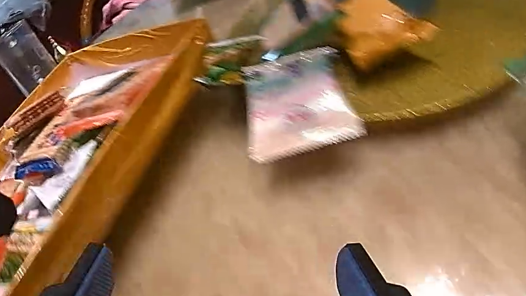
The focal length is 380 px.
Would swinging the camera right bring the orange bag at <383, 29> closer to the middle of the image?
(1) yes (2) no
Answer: 1
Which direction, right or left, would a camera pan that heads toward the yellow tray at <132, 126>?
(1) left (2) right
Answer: 1
